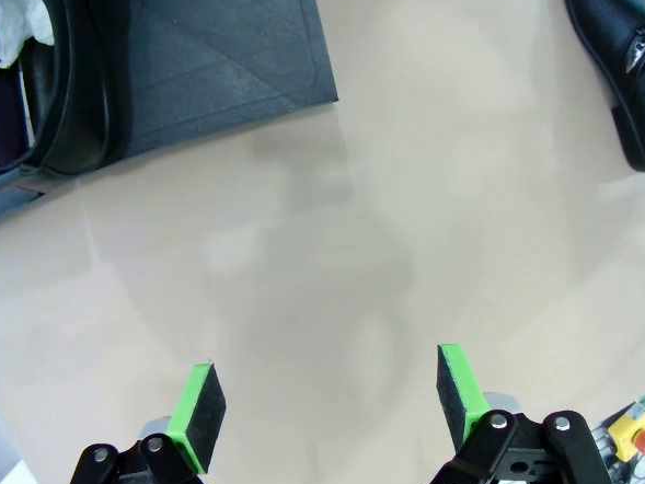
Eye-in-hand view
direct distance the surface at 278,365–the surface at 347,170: 17 centimetres
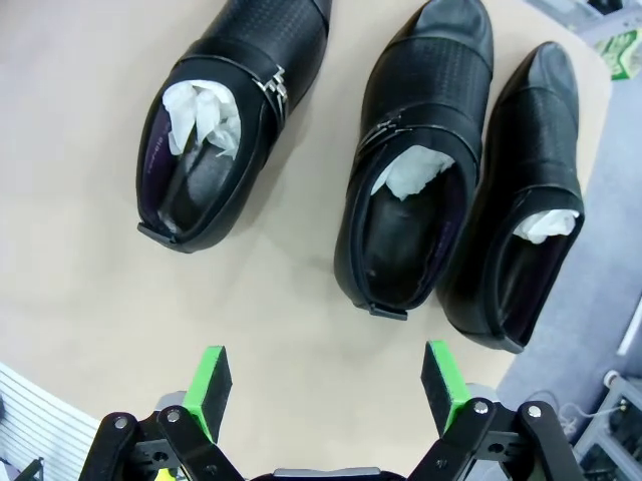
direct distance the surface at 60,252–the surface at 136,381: 16 centimetres
